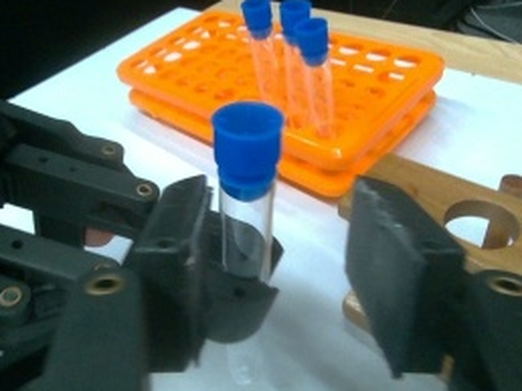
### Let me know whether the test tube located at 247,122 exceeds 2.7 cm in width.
No

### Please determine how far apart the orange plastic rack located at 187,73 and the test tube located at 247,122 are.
27 cm

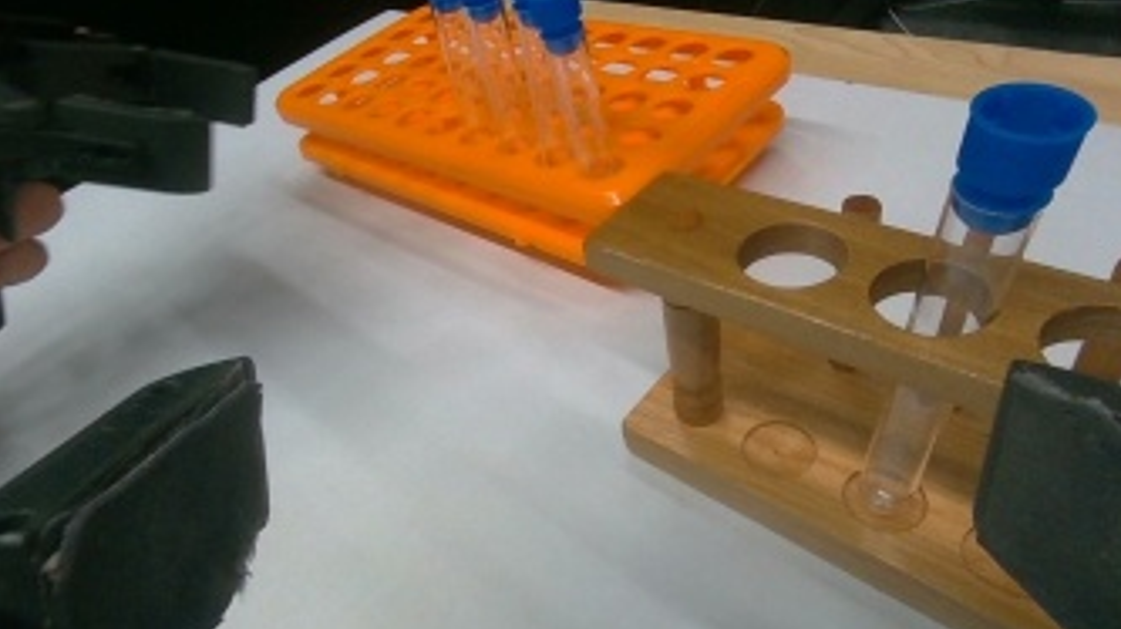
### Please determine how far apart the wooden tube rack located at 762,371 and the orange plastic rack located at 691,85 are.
14 cm

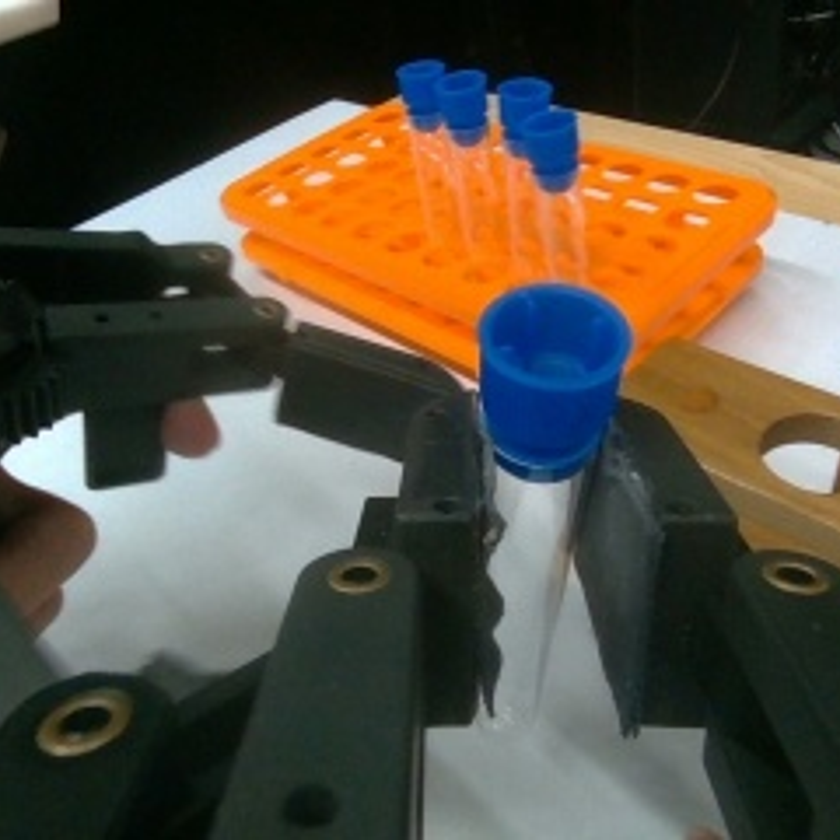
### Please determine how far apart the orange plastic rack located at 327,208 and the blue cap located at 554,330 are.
31 cm

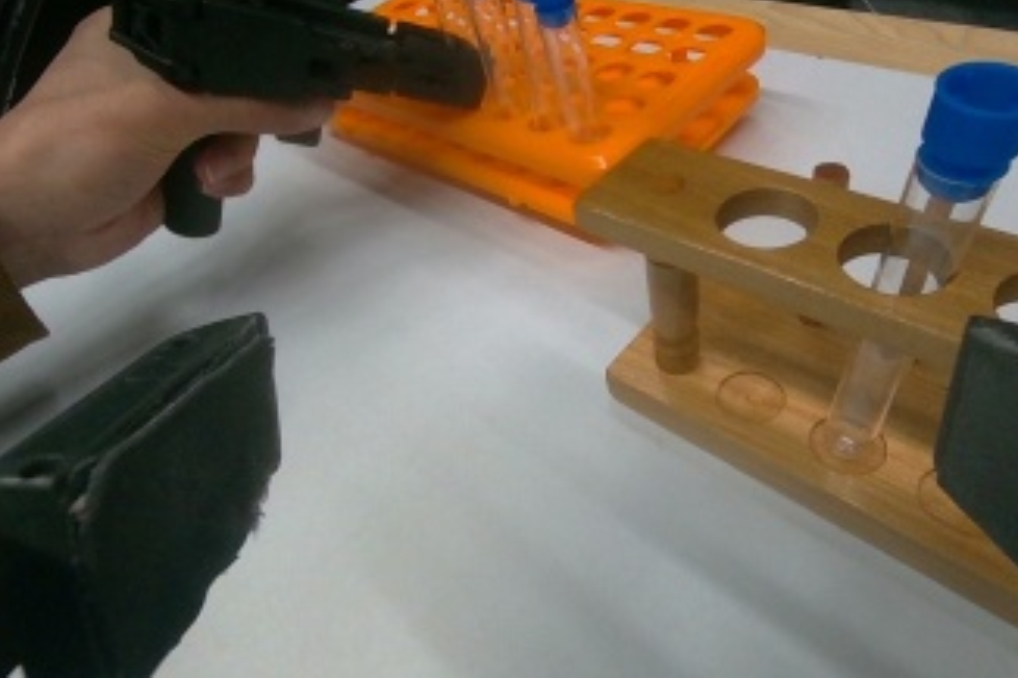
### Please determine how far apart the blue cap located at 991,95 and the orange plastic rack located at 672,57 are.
21 cm

